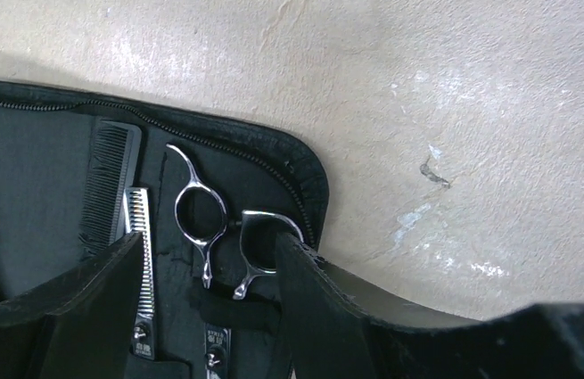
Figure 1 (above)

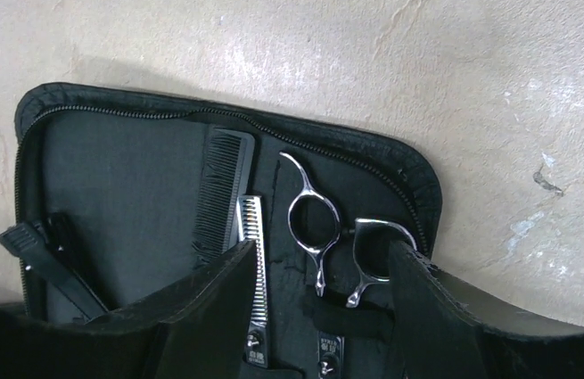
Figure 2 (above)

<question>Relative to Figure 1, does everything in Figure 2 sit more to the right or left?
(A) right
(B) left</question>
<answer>(A)</answer>
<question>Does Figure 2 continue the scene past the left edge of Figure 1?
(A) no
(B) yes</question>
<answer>(B)</answer>
